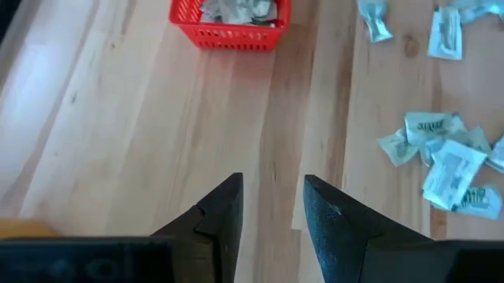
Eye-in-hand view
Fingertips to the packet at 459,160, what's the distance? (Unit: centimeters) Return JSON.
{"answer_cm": 22.9}
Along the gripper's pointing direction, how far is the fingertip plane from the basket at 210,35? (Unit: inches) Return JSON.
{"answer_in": 7.1}
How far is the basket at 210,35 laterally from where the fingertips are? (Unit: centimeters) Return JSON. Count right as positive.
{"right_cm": -5.5}
